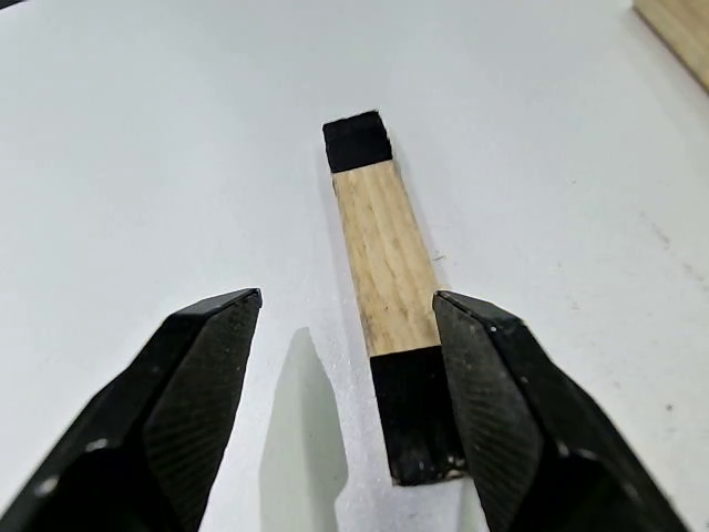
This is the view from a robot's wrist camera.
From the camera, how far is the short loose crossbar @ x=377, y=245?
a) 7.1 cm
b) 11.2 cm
b
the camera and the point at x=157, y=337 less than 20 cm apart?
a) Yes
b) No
a
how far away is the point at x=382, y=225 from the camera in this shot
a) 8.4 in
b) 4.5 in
b
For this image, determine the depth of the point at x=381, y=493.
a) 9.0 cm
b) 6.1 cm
a
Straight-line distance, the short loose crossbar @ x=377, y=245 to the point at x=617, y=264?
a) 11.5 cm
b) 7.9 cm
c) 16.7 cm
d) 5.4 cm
b
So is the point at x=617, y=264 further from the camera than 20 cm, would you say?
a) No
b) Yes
a
